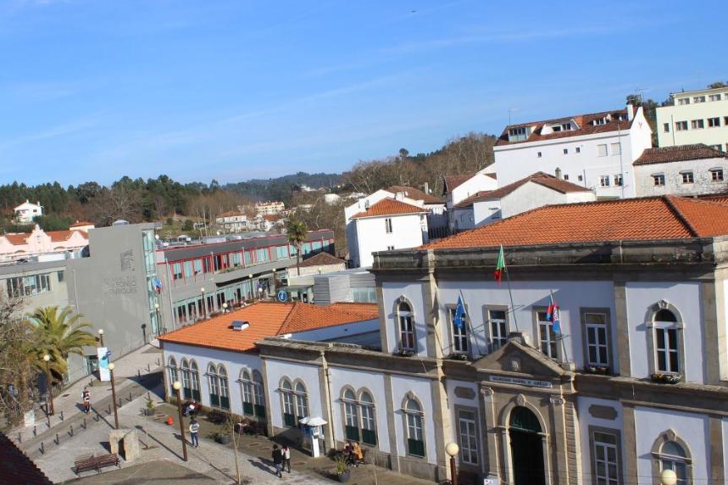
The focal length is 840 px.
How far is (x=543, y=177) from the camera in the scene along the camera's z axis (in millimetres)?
54585

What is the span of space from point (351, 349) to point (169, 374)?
15.9 m

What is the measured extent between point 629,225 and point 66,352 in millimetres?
34975

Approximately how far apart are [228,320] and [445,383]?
16961mm

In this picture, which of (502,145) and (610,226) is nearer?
(610,226)

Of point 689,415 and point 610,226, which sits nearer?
point 689,415

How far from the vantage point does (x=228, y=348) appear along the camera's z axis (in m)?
38.4

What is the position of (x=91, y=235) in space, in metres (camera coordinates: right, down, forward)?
(-18.48, -0.48, 56.91)

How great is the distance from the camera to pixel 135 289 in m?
58.9

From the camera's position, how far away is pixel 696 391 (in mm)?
20498

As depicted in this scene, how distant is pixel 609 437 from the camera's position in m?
22.9

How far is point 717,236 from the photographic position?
20160mm

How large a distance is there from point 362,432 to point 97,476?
10383mm

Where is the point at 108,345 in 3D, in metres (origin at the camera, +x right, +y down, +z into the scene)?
(-17.65, 7.10, 57.40)

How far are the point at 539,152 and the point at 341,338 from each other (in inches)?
1347

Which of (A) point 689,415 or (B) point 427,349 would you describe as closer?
(A) point 689,415

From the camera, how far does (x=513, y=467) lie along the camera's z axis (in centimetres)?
2563

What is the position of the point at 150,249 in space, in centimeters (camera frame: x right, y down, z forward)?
(-1533, 53, 6021)

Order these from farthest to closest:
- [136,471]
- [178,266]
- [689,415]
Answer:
[178,266] > [136,471] > [689,415]

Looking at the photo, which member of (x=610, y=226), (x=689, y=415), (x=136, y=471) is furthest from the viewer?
(x=136, y=471)

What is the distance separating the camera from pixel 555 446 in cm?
2395

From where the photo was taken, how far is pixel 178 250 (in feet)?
217

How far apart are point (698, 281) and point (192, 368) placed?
89.3ft
